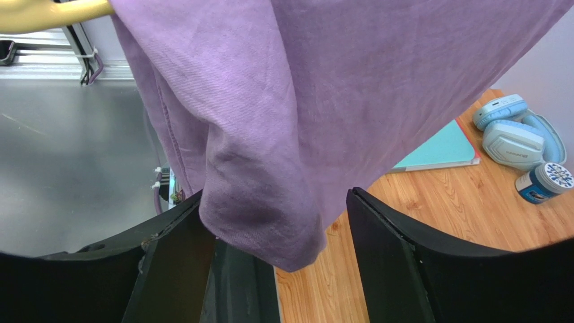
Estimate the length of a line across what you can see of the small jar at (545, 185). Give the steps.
Actual size ≈ 6.9 cm
Edges: (537, 166), (551, 198)
Size in the image = √((551 − 537)² + (198 − 166)²) = 35 px
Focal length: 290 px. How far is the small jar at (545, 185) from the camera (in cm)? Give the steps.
Depth = focal length × actual size ÷ size in the image = 290 × 6.9 ÷ 35 = 57.2 cm
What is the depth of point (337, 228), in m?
0.508
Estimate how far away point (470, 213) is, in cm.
57.1
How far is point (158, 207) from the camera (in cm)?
47.4
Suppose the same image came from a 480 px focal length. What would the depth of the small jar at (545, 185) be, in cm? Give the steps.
Depth = focal length × actual size ÷ size in the image = 480 × 6.9 ÷ 35 = 94.6 cm
